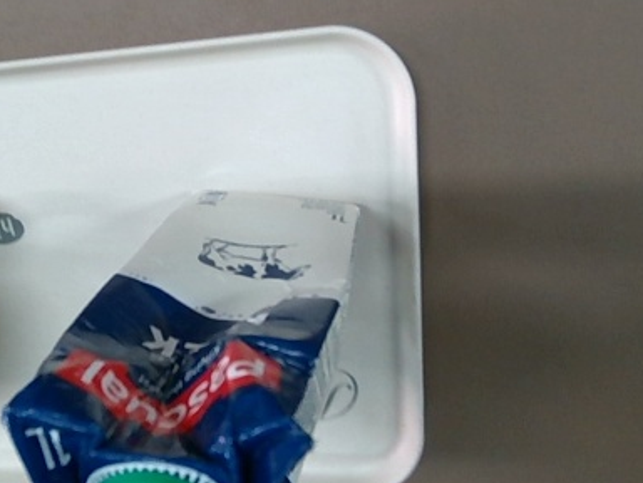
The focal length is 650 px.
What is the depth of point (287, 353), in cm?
13.3
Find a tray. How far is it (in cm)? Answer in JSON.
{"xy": [240, 93], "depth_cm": 28.5}
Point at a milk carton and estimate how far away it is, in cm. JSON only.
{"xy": [190, 346], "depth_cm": 14.4}
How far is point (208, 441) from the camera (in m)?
0.112
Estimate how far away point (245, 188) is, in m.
0.295
